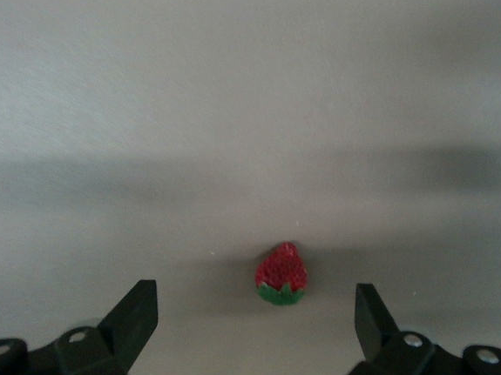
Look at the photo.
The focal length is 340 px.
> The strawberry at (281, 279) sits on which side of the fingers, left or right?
right
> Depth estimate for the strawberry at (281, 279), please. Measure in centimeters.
20.0
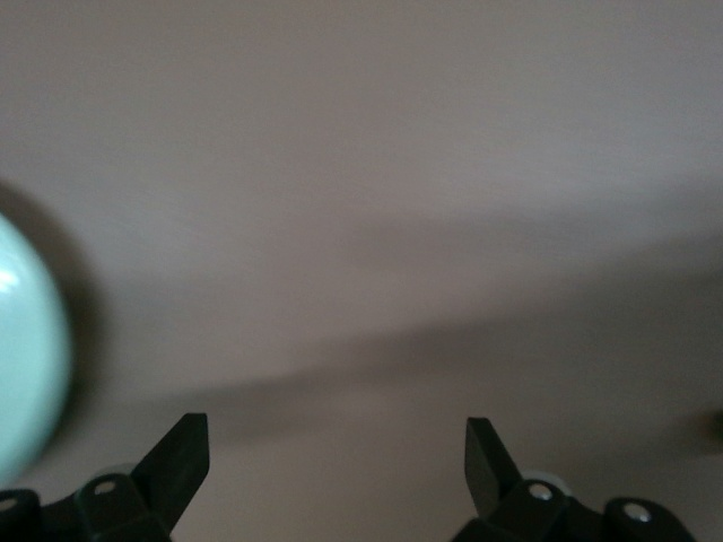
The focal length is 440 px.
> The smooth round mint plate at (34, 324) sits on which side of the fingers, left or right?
left
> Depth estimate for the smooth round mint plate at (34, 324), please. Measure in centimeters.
23.9
